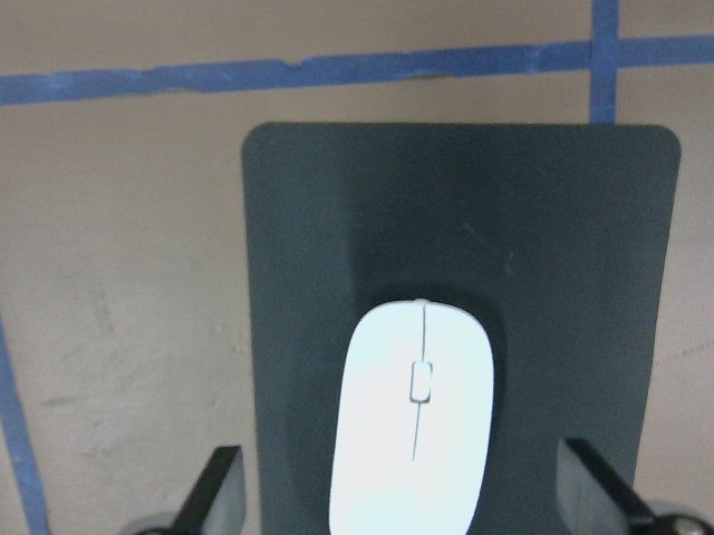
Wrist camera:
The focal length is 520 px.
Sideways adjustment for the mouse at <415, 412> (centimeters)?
Right by 0.8 cm
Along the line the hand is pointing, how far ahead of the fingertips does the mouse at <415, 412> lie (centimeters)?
~2.8 cm
